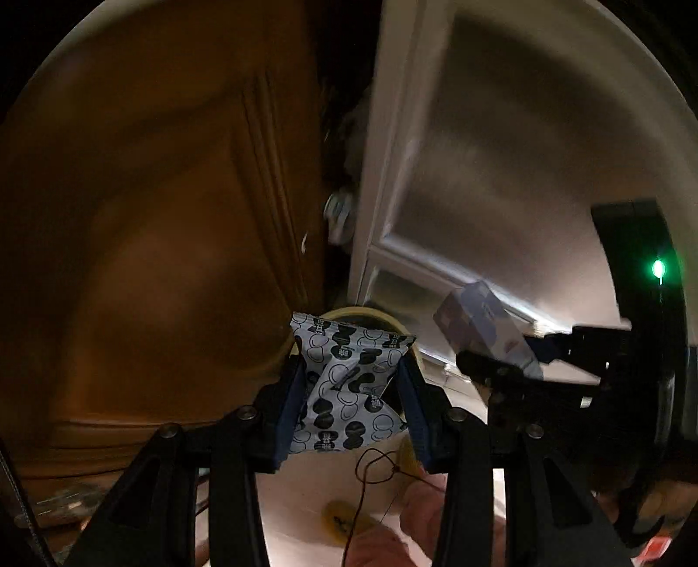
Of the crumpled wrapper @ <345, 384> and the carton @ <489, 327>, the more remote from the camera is the carton.
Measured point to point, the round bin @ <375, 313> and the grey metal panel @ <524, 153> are 36.7 centimetres apart.
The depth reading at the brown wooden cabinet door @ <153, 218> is 9.3 centimetres.
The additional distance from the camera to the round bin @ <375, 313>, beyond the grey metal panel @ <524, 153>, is 33.3 centimetres.
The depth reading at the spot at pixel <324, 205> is 29.6 centimetres.
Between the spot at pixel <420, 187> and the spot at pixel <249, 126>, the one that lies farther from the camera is the spot at pixel <420, 187>.
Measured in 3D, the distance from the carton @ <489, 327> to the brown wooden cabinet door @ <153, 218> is 19.1 centimetres.
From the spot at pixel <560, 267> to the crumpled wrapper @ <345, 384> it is 25.2 centimetres.
